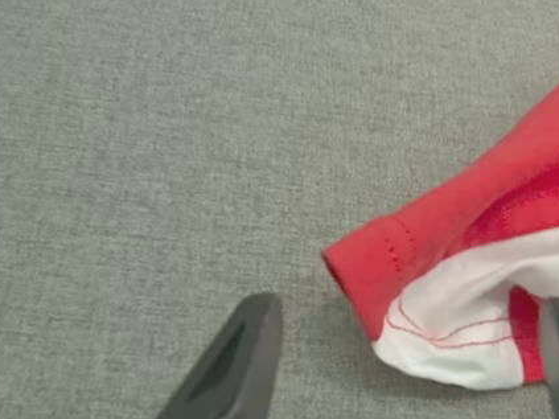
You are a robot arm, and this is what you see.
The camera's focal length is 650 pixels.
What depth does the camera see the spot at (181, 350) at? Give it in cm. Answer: 15.0 cm
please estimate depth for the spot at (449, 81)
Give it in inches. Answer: 8.6 in
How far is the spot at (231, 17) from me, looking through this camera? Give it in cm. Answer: 23.0 cm
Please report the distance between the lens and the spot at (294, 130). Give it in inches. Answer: 7.7 in
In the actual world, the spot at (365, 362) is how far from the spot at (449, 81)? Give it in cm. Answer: 11.3 cm
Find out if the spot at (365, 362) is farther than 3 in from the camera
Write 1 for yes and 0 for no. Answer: 1
